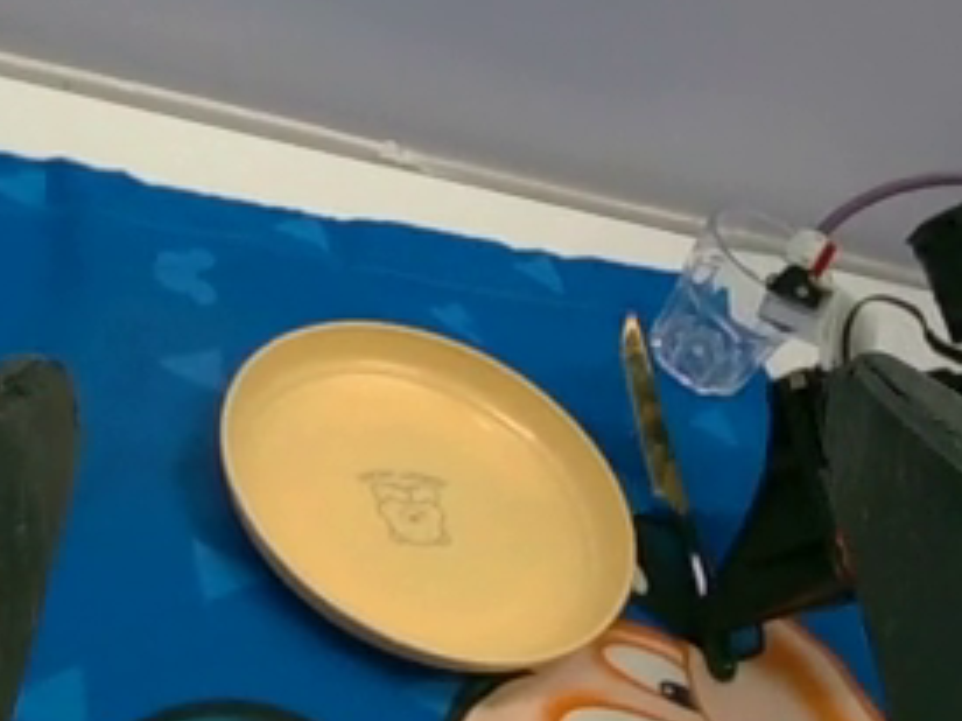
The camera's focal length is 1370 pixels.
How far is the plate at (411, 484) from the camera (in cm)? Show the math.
True size: about 19.7 cm
Edges: (229, 398), (629, 598)
Size in pixels = sqrt((629 - 229)^2 + (598 - 398)^2) = 447 px
Depth = focal length * true size / size in pixels = 1370 * 19.7 / 447 = 60.4 cm
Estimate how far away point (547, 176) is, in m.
0.937
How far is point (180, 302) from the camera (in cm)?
65.7
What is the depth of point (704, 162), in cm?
97.2
